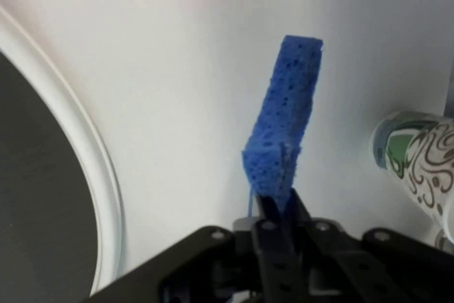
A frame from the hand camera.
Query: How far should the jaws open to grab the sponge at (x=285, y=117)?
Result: 2 cm wide.
